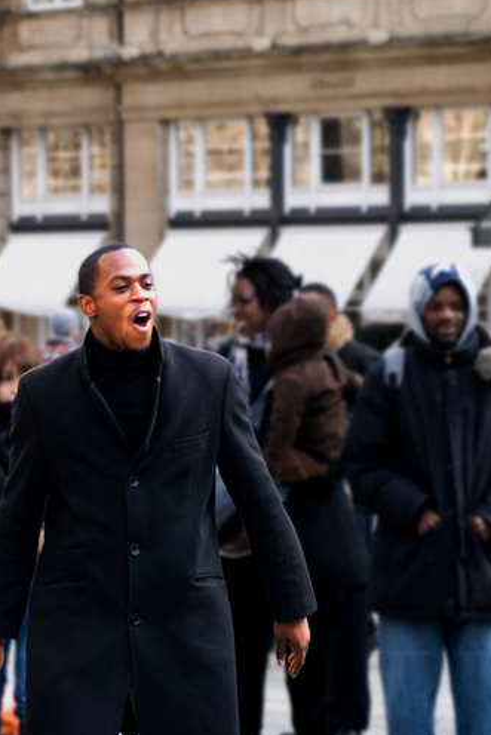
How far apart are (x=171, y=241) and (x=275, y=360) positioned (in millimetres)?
31720

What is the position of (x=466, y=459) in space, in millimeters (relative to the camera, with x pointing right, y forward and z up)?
(760, 8369, -317)

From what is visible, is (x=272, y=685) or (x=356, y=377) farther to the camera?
(x=272, y=685)

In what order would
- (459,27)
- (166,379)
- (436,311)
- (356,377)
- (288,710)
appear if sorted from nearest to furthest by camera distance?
(166,379)
(436,311)
(356,377)
(288,710)
(459,27)

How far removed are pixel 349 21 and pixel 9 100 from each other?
22.7 ft

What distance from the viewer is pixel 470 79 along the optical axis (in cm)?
3834

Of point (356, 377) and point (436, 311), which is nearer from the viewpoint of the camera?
point (436, 311)

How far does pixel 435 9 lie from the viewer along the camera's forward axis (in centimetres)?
3850

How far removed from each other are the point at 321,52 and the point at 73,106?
16.5 ft

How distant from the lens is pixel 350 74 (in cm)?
3938

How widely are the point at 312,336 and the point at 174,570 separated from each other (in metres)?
5.69

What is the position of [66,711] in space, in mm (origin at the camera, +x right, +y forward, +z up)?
(-292, 3925, -561)

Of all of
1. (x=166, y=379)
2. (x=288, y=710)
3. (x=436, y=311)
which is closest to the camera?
(x=166, y=379)

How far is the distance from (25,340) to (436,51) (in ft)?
95.8

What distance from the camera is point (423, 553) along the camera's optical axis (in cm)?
844

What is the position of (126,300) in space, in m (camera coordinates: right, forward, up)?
(-0.16, 3.31, 0.09)

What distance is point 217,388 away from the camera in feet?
12.6

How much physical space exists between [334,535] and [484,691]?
1.44 m

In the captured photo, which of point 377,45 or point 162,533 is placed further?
point 377,45

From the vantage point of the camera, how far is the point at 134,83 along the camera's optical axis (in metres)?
41.3

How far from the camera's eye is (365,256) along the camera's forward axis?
39.2m

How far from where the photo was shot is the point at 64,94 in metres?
42.1

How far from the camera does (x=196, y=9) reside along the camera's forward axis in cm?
4055
